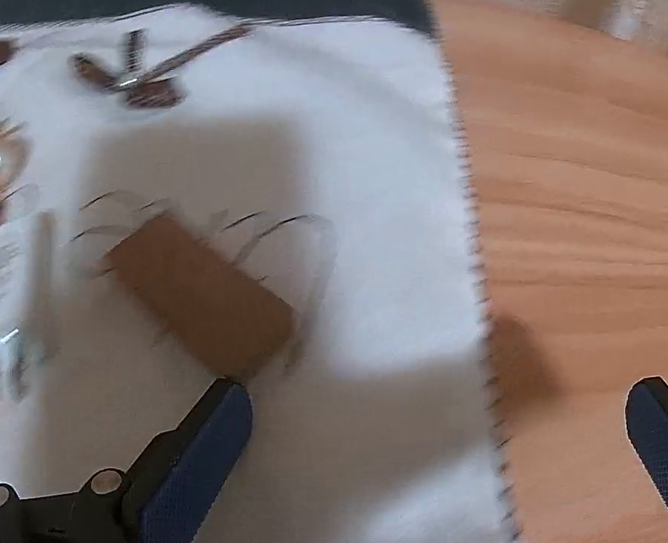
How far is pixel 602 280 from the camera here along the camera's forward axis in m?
0.159

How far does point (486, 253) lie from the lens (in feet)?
0.529

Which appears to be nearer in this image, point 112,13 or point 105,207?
point 105,207

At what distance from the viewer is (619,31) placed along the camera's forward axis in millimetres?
379

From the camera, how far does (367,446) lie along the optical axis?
11.8 cm

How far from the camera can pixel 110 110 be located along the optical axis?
0.189m

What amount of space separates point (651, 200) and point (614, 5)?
0.329 m

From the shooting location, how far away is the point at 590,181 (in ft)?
0.631

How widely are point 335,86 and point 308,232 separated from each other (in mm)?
85

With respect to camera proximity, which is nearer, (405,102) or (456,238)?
(456,238)

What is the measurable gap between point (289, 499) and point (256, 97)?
16.1 cm

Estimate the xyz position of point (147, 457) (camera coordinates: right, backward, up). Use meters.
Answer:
(-0.038, -0.082, -0.036)

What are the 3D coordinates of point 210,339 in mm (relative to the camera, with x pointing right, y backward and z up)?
(-37, -131, -20)

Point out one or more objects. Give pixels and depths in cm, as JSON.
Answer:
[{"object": "brown block", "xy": [199, 290], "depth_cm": 14.0}]

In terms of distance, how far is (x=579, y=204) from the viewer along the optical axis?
0.599 ft

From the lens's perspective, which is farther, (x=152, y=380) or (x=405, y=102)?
(x=405, y=102)

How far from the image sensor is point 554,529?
0.346 ft

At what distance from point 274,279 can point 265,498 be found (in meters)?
0.067
